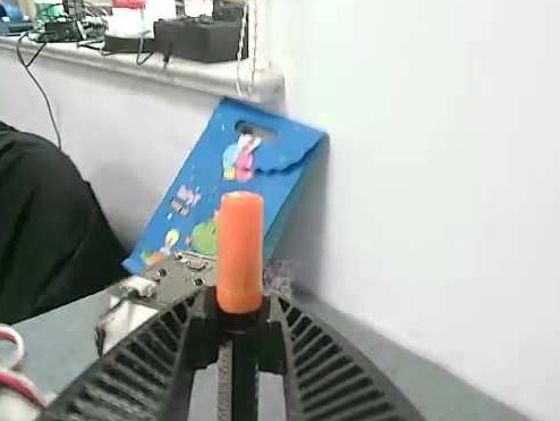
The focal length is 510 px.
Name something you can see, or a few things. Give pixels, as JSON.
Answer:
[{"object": "orange cap", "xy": [238, 250]}]

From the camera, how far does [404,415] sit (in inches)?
3.33

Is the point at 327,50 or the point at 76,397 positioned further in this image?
the point at 327,50

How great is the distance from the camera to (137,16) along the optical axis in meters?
0.975

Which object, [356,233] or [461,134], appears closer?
[461,134]

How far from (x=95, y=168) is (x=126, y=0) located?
13.95 inches

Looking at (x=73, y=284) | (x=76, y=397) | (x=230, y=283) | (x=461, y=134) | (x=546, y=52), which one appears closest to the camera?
(x=76, y=397)

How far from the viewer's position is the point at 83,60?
1006 millimetres

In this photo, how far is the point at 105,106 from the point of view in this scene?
0.999 metres

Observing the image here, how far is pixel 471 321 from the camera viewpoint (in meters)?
0.528

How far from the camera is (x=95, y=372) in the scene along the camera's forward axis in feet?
0.304

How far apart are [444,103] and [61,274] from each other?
69.8 centimetres

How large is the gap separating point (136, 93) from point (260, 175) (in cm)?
39.5

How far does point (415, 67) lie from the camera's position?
1.627ft

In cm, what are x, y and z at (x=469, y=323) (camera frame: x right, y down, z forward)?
(19.4, 11.6, 52.9)

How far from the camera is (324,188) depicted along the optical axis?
24.64 inches

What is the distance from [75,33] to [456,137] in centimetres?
100.9

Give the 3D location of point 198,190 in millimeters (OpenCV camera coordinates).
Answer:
(-107, -27, 671)
